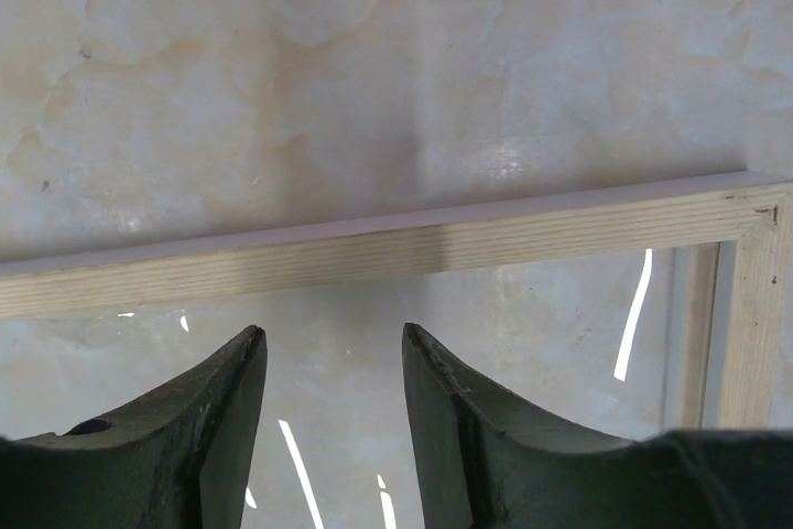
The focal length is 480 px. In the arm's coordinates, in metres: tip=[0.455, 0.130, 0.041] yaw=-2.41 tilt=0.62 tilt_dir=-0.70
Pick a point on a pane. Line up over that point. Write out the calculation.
Pane: pixel (17, 377)
Spot straight below the gripper: (340, 310)
Offset right in the picture ≈ -0.131 m
Offset up in the picture ≈ -0.034 m
Picture right, in the arm's axes = (cos(yaw), sin(yaw)) = (cos(-2.41), sin(-2.41)) = (-0.744, -0.668)
Picture up, in the arm's axes = (-sin(yaw), cos(yaw)) = (0.668, -0.744)
Move = offset right * picture right + offset up * picture up = -0.131 * (-0.744, -0.668) + (-0.034) * (0.668, -0.744) = (0.075, 0.113) m
New position = tip + move = (0.455, 0.130) + (0.075, 0.113) = (0.530, 0.243) m
Distance to move = sqrt(0.075^2 + 0.113^2) = 0.136 m
Lined up before the move (within 0.02 m)? 0.136 >= 0.02, so no
